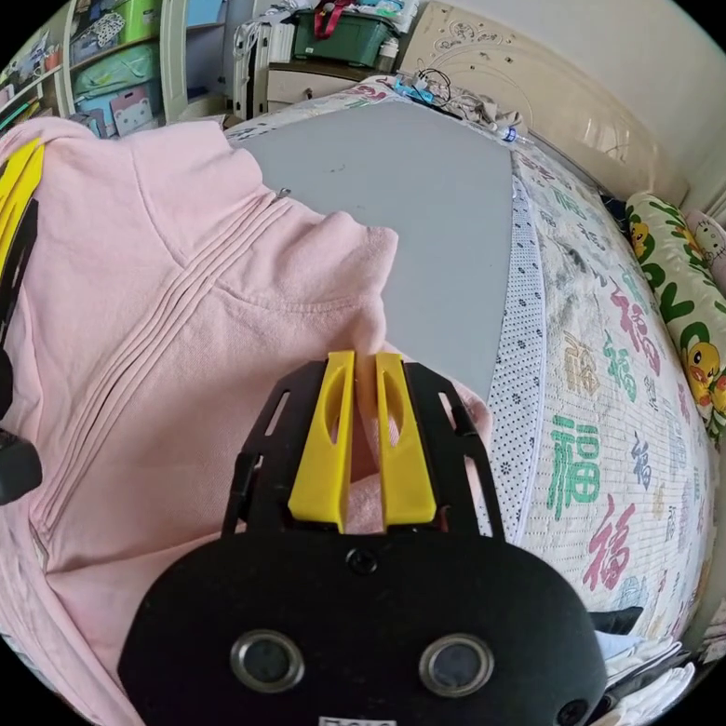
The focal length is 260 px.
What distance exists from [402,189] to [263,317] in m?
0.323

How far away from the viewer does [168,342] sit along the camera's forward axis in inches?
6.83

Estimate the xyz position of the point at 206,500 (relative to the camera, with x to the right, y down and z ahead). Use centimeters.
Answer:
(-10.7, 9.4, 14.4)

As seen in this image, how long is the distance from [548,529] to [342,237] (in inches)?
14.77

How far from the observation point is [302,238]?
0.779 ft

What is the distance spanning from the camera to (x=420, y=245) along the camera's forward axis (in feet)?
0.996

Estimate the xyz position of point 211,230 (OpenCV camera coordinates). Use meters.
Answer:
(-0.156, -0.136, 0.220)

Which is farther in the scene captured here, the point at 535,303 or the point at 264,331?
the point at 535,303

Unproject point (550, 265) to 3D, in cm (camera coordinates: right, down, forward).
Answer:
(34.4, -17.7, 38.2)

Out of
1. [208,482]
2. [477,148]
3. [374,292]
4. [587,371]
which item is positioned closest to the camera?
[208,482]

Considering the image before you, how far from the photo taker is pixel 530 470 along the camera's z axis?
0.712ft

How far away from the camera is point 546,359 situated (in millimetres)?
280

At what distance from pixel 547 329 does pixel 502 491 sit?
0.233 metres

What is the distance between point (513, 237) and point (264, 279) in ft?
1.368

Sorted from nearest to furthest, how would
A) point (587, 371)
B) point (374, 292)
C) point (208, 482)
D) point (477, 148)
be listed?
1. point (208, 482)
2. point (374, 292)
3. point (587, 371)
4. point (477, 148)

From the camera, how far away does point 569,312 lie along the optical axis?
1.106 feet

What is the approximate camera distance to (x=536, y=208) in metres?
0.501

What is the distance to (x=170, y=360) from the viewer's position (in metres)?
0.170

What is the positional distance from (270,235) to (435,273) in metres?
0.188

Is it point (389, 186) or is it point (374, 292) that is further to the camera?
point (389, 186)

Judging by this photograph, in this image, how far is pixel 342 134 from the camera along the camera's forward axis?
1.427 feet

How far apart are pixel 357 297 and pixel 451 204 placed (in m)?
0.308

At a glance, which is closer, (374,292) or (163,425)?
(163,425)
